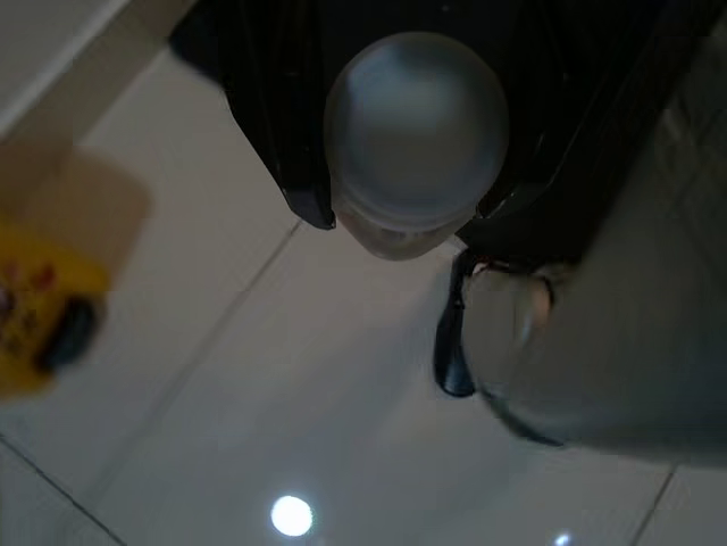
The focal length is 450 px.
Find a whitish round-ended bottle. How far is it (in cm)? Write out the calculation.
Pixel: (414, 126)
Opposite edges: (325, 146), (507, 146)
Span in the image = 507 - 325 = 182 px
Real span ≈ 3.4 cm
Depth = focal length × real span / span in the image = 450 × 3.4 / 182 = 8.4 cm
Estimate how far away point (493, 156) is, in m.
0.083
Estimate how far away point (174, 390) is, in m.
0.581
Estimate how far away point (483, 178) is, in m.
0.085
